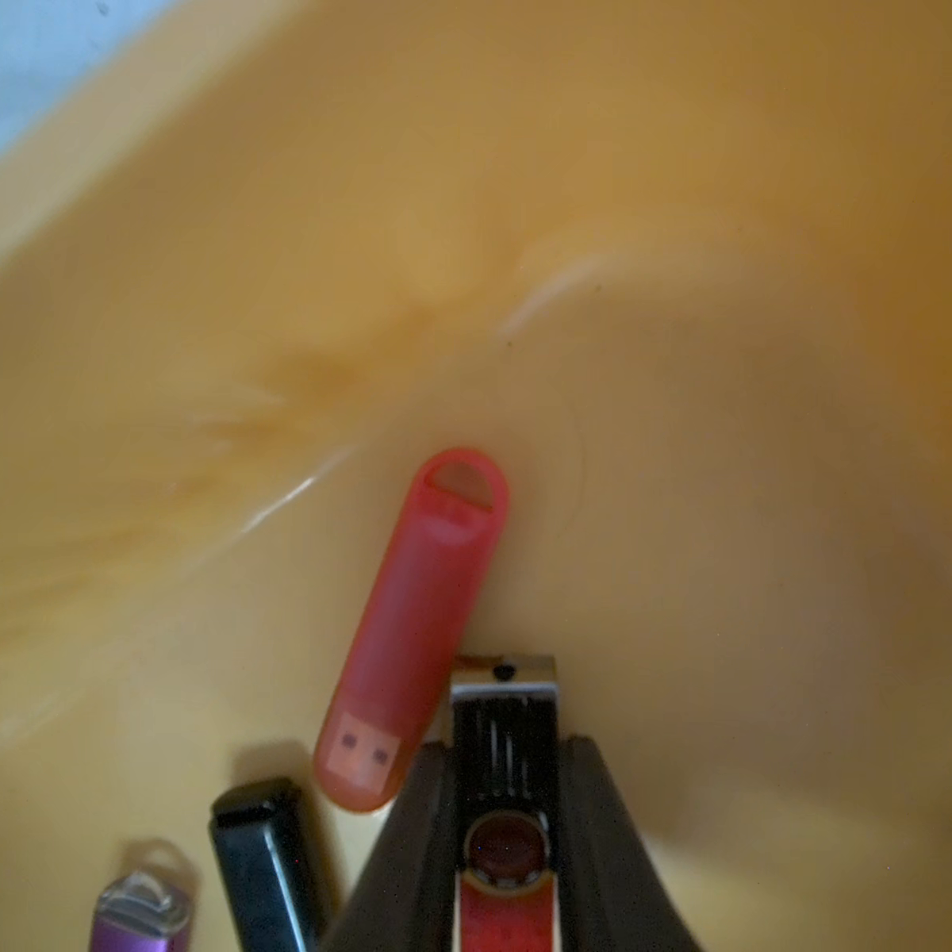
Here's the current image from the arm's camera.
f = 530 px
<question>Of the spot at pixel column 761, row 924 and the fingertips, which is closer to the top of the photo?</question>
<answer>the fingertips</answer>
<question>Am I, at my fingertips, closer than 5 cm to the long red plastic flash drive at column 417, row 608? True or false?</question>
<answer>true</answer>
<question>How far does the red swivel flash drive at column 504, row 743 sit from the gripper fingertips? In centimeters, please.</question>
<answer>1.5 cm</answer>
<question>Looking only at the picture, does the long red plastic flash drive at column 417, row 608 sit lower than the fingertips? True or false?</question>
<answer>false</answer>
